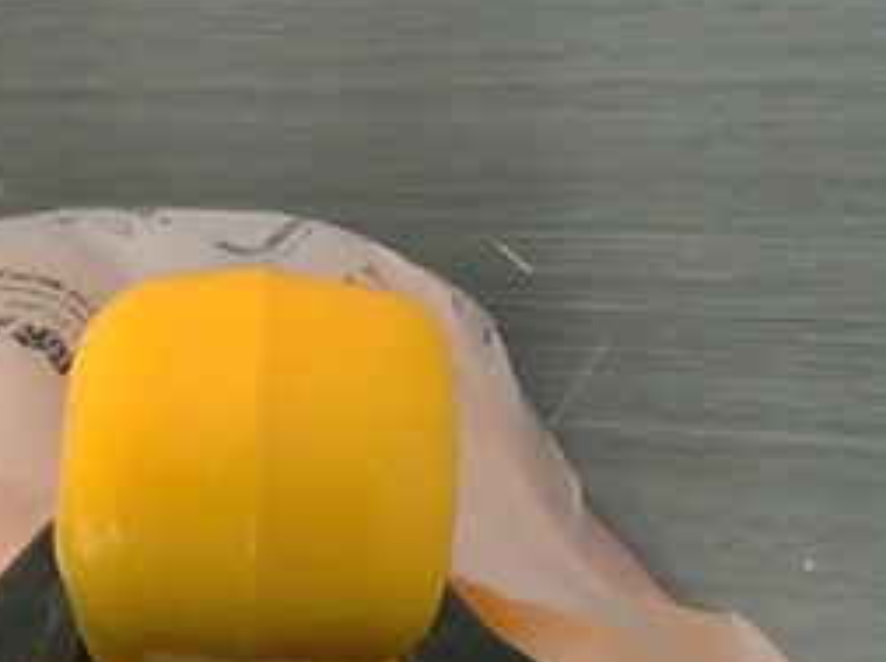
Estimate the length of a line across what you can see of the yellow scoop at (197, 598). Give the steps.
Physical size ≈ 2.3 cm
Endpoints: (68, 588), (431, 618)
Size in pixels = √((431 - 68)² + (618 - 588)²) = 364 px
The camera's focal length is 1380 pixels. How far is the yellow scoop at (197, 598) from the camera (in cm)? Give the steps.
Depth = focal length · physical size / size in pixels = 1380 · 2.3 / 364 = 8.7 cm
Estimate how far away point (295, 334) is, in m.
0.085
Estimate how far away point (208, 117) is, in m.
0.419
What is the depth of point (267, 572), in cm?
8.3
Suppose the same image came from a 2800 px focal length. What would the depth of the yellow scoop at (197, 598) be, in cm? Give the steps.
Depth = focal length · physical size / size in pixels = 2800 · 2.3 / 364 = 17.7 cm
